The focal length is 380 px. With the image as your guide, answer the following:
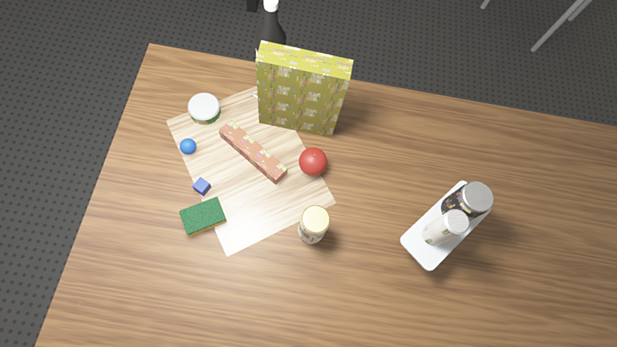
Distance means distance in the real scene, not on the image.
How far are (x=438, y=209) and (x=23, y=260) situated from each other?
156.9 centimetres

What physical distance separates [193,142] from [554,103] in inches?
76.34

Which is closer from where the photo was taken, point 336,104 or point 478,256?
point 336,104

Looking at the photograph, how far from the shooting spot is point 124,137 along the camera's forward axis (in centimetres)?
100.7

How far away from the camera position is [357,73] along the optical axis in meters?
1.985

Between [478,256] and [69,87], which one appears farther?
[69,87]

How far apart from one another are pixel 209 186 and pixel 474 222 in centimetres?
65.6

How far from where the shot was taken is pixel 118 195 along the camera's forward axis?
3.113 ft

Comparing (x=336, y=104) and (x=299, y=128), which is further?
(x=299, y=128)

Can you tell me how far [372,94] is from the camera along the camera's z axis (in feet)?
3.706

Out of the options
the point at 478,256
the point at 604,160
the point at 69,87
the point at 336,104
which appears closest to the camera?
the point at 336,104

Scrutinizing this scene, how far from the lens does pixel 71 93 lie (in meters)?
1.790

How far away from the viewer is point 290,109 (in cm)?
96.4

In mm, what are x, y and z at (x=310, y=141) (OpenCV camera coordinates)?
(7, -88, 1054)

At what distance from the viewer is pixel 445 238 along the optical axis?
81.6cm

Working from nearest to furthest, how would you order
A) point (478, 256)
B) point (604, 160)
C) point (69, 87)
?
point (478, 256) → point (604, 160) → point (69, 87)

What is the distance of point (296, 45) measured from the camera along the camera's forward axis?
2.015 metres

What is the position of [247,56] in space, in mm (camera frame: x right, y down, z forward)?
(-312, -602, 1960)

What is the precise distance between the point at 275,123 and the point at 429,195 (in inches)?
18.02

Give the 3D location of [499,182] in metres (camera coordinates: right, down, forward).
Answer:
(0.531, 0.024, 1.063)

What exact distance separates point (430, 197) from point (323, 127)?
34.4 cm

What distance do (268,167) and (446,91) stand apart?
4.511 ft

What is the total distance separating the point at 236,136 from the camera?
996 mm
